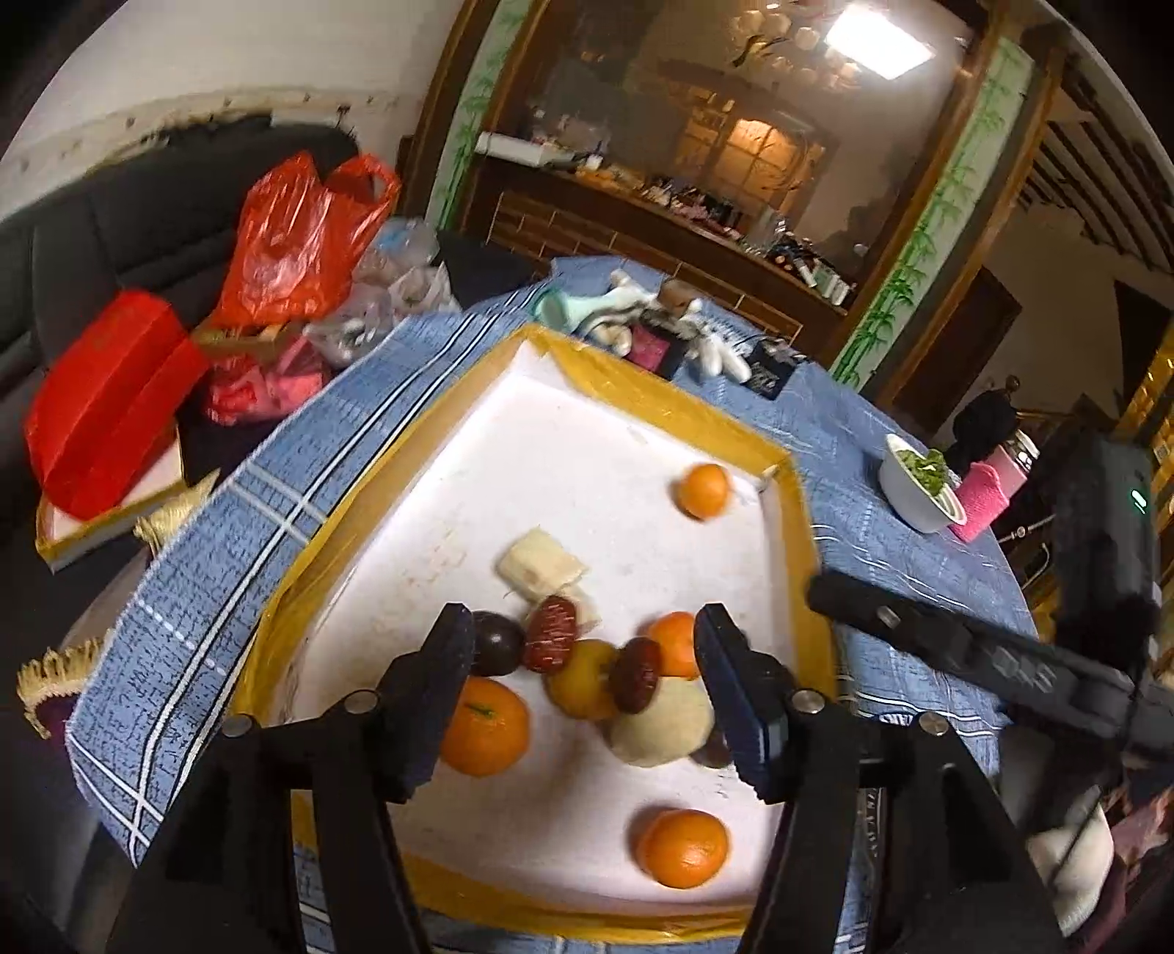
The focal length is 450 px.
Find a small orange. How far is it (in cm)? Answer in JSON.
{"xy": [703, 492], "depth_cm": 28.5}
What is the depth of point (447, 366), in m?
0.293
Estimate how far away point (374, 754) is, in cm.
6.3
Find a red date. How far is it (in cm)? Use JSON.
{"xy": [552, 630], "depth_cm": 15.8}
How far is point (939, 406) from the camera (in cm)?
364.1
